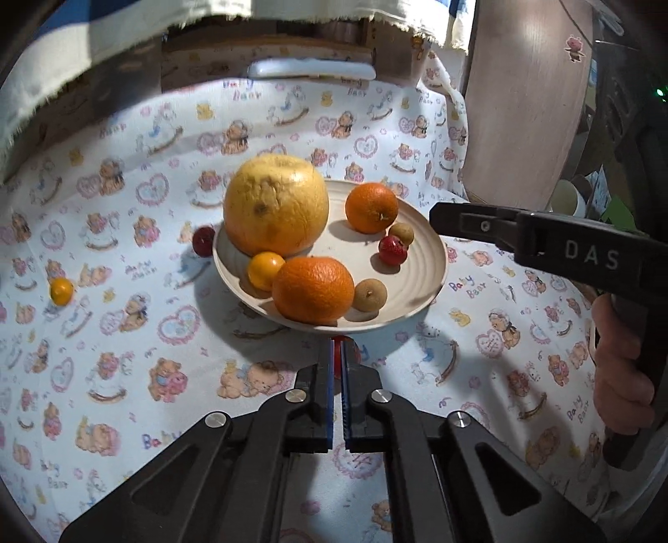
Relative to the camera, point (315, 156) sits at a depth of 0.283 meters.
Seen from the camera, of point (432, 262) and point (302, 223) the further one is point (432, 262).
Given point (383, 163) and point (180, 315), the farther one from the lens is point (383, 163).
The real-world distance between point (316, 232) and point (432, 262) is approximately 0.103 meters.
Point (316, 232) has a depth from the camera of 0.197 meters.
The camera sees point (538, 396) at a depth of 0.137 meters.
